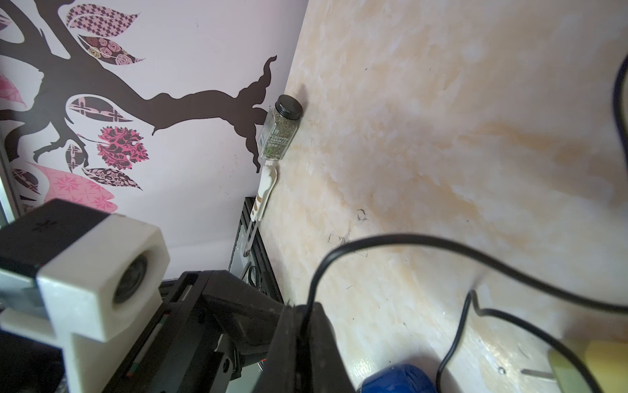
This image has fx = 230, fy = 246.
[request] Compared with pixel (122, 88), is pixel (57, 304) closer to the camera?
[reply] Yes
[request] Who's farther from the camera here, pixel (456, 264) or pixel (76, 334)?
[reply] Pixel (456, 264)
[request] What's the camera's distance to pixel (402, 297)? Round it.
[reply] 8 in
